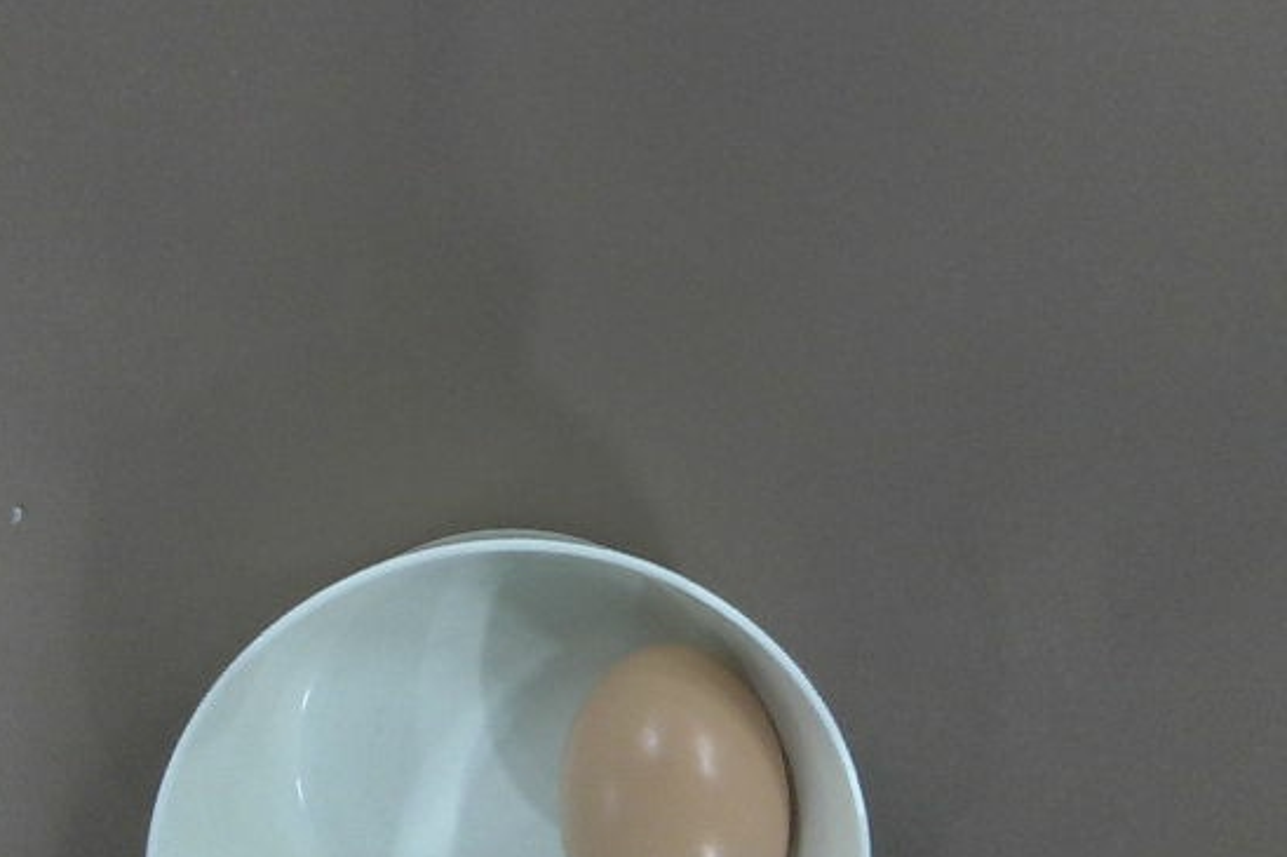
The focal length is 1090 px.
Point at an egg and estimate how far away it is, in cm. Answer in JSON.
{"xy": [672, 771], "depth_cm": 19.7}
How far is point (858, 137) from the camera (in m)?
0.209
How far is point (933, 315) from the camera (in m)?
0.215
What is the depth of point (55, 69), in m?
0.202
